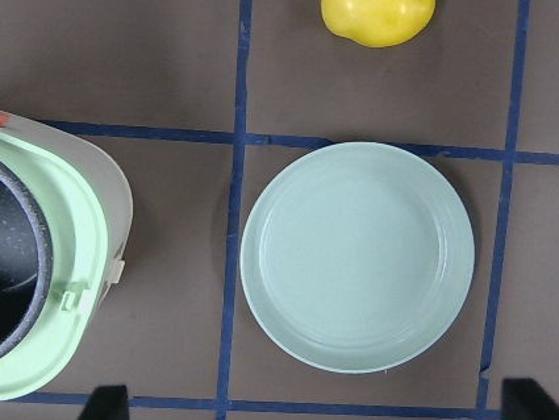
**the depth at the spot at pixel (59, 294)?
A: 11.1 centimetres
B: 62.3 centimetres
C: 35.0 centimetres
D: 19.7 centimetres**
C

**How far are the spot at pixel (217, 278) and the spot at pixel (539, 242) from each other?
A: 13.9 centimetres
B: 29.0 centimetres
C: 60.4 centimetres**
B

**what's the real distance the spot at pixel (74, 319) to the spot at pixel (59, 294)
A: 3.3 centimetres
B: 1.7 centimetres**
B

**What distance is the spot at pixel (522, 123) from the camera at?
A: 22.3 centimetres
B: 53.2 centimetres
C: 34.5 centimetres
D: 82.2 centimetres**
B

**Distance of the spot at pixel (74, 319) from the lens?
A: 61.3 centimetres
B: 35.3 centimetres**
B

**Please tell me the depth of the spot at pixel (178, 148) as seen from the camera.
A: 51.5 centimetres
B: 17.3 centimetres
C: 24.9 centimetres
D: 35.8 centimetres**
A

**distance from camera to the spot at pixel (539, 242)?
A: 55.2 centimetres
B: 25.3 centimetres**
A

**How far do you reckon the spot at pixel (178, 148) is from the spot at pixel (197, 13)?
A: 19.1 centimetres
B: 11.4 centimetres**
B

